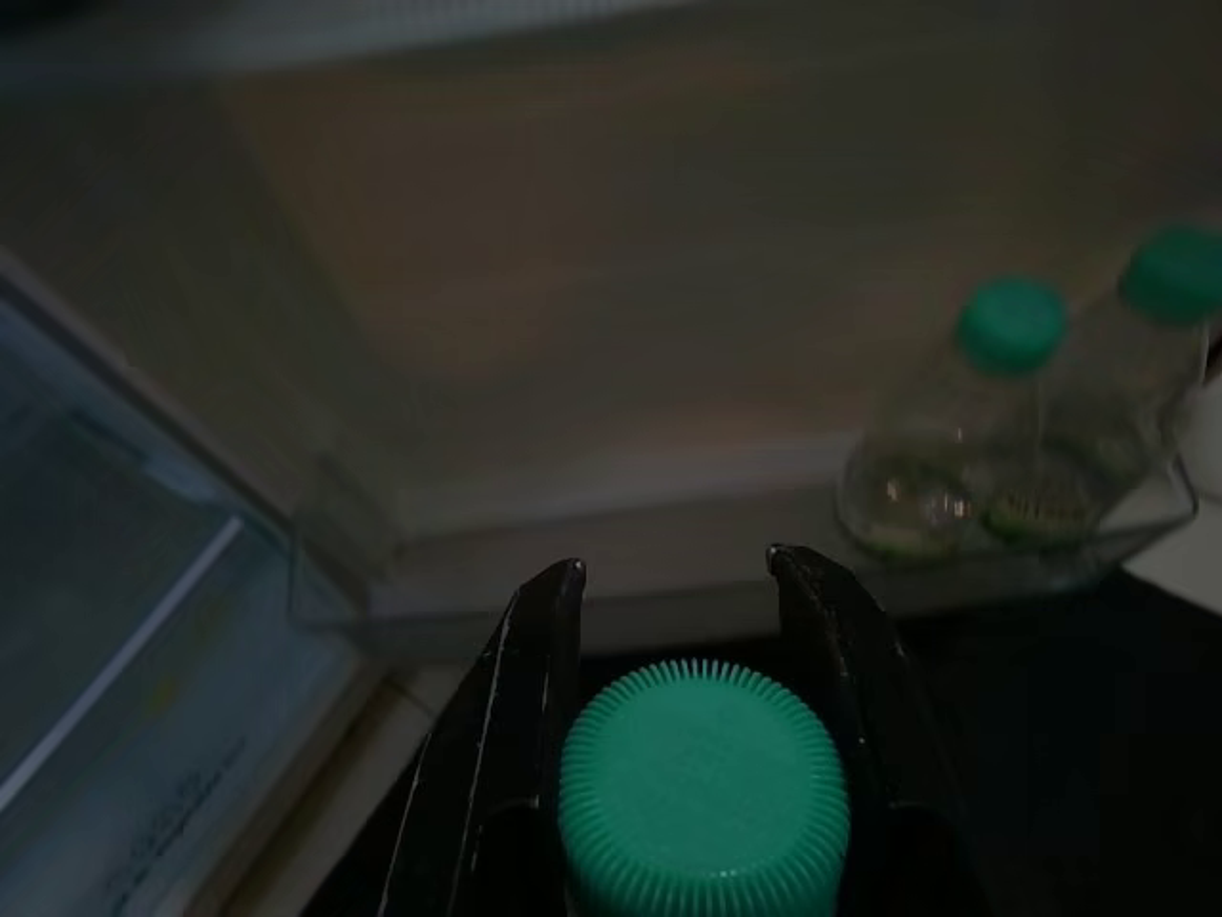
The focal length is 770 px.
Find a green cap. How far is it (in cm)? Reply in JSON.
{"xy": [701, 784], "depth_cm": 7.2}
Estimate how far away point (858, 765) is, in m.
0.073
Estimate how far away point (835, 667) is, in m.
0.080
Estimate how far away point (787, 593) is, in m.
0.098
